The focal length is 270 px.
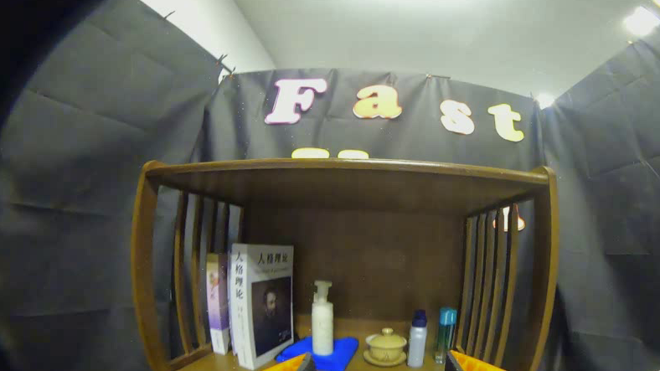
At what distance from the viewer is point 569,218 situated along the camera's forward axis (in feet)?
2.763

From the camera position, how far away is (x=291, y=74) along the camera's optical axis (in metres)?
1.413

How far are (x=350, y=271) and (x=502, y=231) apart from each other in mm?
359

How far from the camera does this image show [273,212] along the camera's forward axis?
2.216 feet

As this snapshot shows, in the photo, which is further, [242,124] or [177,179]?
[242,124]

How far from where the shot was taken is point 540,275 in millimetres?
216

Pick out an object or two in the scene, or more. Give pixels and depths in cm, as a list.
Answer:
- saucer (384, 363): 40.7 cm
- white pump bottle (322, 321): 47.8 cm
- blue cloth (325, 354): 44.8 cm
- teal bottle (446, 333): 43.1 cm

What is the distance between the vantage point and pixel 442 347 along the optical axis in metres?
0.424

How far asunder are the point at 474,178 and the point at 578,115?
51.24 inches

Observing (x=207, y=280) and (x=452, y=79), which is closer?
(x=207, y=280)

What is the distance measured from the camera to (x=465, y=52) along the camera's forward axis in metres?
2.143

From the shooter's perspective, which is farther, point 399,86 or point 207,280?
point 399,86

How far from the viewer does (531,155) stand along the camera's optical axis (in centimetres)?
110.5

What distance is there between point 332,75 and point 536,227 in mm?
1379

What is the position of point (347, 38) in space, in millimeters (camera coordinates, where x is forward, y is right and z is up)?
(2369, 80, 1701)

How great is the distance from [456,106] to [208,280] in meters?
1.345

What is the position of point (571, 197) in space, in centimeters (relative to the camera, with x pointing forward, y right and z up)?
(86.2, 103.9, 0.8)

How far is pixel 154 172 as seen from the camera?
36.0 cm
